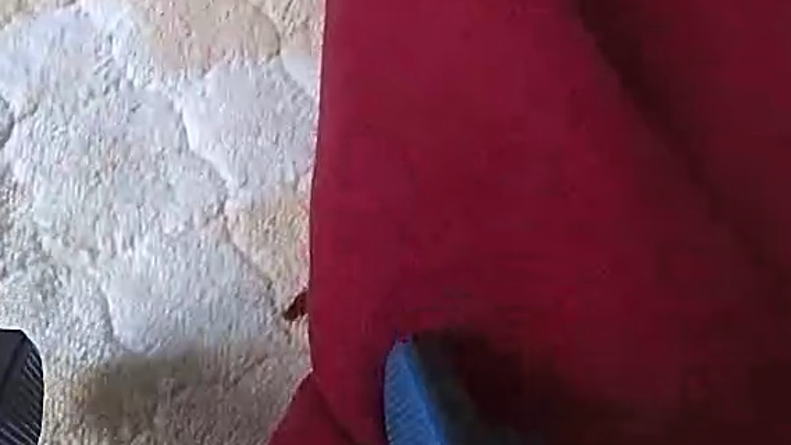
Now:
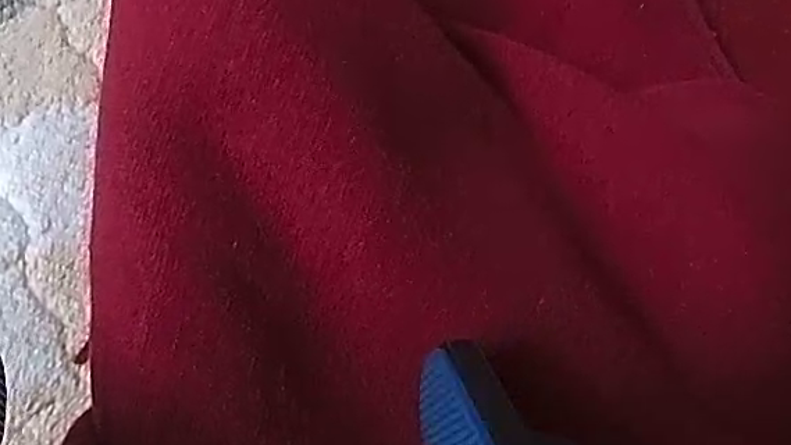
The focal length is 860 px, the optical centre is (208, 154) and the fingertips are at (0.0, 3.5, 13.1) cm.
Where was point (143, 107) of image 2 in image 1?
[363, 59]
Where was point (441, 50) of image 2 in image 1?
[579, 22]
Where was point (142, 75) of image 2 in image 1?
[358, 27]
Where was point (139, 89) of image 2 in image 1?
[357, 41]
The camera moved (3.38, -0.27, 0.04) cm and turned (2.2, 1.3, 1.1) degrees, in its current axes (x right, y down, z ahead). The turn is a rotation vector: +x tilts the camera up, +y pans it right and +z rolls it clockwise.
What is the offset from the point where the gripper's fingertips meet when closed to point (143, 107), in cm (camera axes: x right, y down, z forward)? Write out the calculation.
In image 1: (363, 59)
Lens distortion: small
Without the rotation = (363, 59) rotated by (-2.2, -1.3, -1.1) degrees = (341, 90)
Parallax in x = 341 - 143 = 198 px
Pixels from centre = 341 - 208 = 133 px
Depth = (focal length * move right - pixels from centre * move ahead) / parallax = (860 * 3.38 - 133 * 0.04) / 198 = (2906.8 - 5.32) / 198 = 2901.48 / 198 = 14.7 cm
Right of the camera = (x - centre x) * depth / focal length = (143 - 208) * 14.7 / 860 = -1.1 cm
Down from the camera = (y - centre y) * depth / focal length = (107 - 154) * 14.7 / 860 = -0.8 cm
From the fingertips = (right, down, depth) - fingertips = (-1.1, -0.8, 14.7) - (0.0, 3.5, 13.1) = (-1.1, -4.3, 1.6) cm
Is that point where the fingertips would close? no
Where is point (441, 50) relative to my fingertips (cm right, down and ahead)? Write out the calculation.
In image 1: (579, 22)
Lens distortion: too large to triangulate
Depth by eye ≈ 15.9 cm
Right of the camera = (x - centre x) * depth / focal length = (441 - 208) * 15.9 / 860 = 4.3 cm
Down from the camera = (y - centre y) * depth / focal length = (50 - 154) * 15.9 / 860 = -1.9 cm
From the fingertips = (right, down, depth) - fingertips = (4.3, -1.9, 15.9) - (0.0, 3.5, 13.1) = (4.3, -5.4, 2.8) cm
Is that point where the fingertips would close? no
